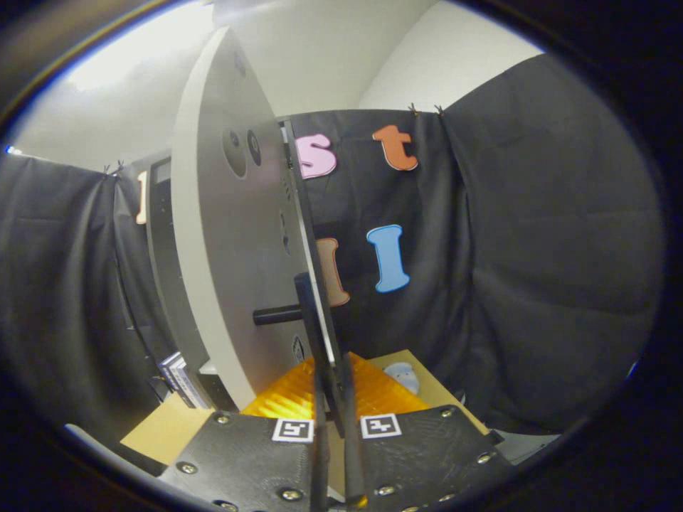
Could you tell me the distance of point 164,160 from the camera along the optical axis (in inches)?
15.90

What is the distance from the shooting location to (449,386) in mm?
1072

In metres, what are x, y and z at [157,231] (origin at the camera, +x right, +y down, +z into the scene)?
(-0.443, -0.075, 0.435)

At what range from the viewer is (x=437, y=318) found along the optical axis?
1021 mm

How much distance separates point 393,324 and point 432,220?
0.568 m

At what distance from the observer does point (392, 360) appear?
95.0 cm

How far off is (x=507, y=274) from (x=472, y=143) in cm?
71.4

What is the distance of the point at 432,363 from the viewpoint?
1.047m

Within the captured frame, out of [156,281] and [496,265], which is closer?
[156,281]

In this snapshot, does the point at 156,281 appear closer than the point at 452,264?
Yes

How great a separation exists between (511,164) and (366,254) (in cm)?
79.1

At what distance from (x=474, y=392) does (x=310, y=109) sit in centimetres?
324.0

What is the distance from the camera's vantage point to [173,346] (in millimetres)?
800

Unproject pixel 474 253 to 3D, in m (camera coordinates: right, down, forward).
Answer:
(0.654, -0.020, 1.012)

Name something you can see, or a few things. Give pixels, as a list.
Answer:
- tan tabletop (168,431)
- orange ribbed mat (297,399)
- black bar handle (311,312)
- pale cabinet door (225,235)

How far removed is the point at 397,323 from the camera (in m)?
1.001

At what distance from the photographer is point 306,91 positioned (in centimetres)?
187.9
